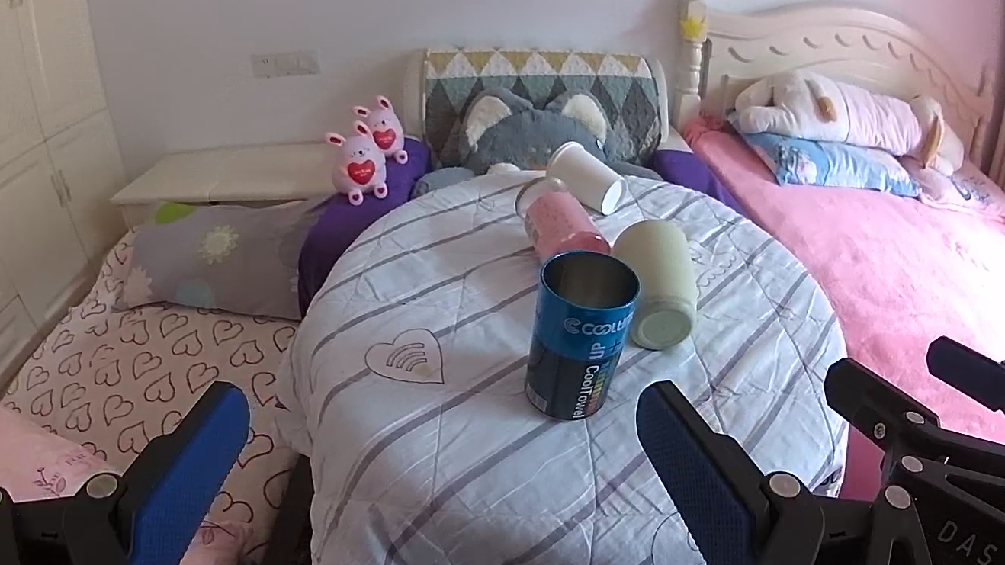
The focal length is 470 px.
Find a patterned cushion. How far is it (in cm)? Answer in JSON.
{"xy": [621, 84], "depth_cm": 117.0}
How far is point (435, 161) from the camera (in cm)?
126.8
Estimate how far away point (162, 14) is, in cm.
139.7
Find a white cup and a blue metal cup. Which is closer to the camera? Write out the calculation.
White cup: pixel (592, 180), depth ≈ 55.8 cm
Blue metal cup: pixel (557, 362), depth ≈ 29.0 cm
Comparison: 29.0 < 55.8
Answer: blue metal cup
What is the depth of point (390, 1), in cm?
130.6
